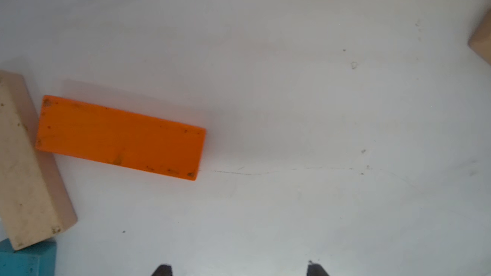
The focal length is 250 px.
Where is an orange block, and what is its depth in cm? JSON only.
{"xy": [82, 130], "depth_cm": 13.8}
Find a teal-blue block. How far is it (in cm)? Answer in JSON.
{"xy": [17, 272], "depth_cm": 14.0}
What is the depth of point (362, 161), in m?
0.164
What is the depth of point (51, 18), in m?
0.146
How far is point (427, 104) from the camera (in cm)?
16.5
